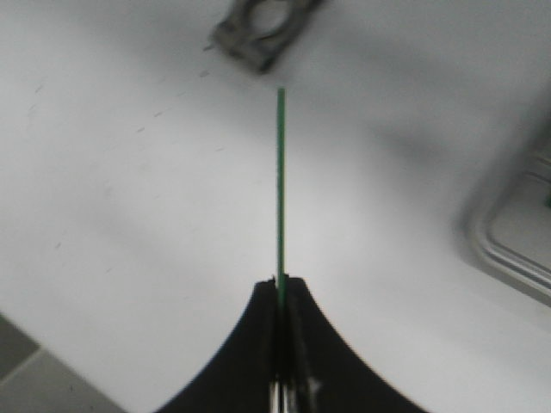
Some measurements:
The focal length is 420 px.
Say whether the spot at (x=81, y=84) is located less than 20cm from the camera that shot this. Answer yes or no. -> No.
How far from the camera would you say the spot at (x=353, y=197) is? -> Around 23.0cm.
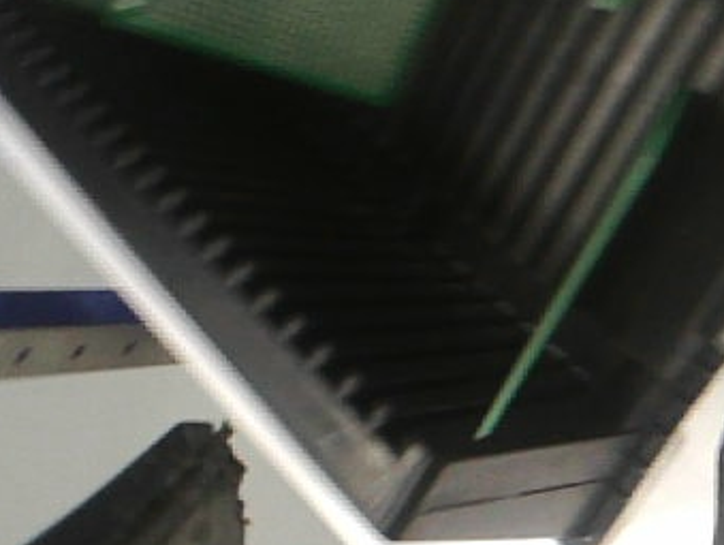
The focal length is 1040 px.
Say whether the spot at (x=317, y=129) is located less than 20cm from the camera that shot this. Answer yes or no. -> No.
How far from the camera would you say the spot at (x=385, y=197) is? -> Around 29.1cm.
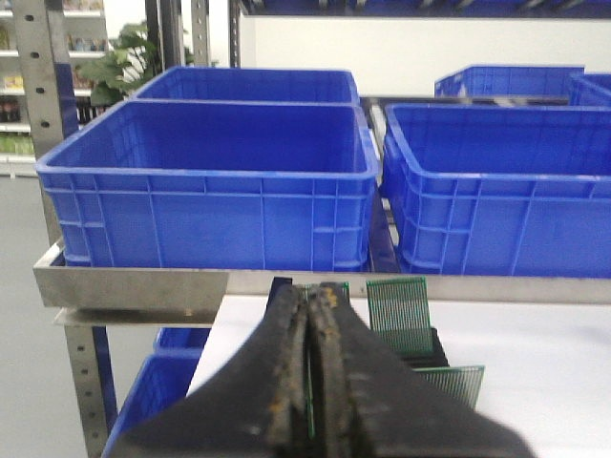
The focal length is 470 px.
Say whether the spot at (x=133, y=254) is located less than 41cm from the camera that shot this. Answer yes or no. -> No.
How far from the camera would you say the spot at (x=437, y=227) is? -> Around 59.9cm.
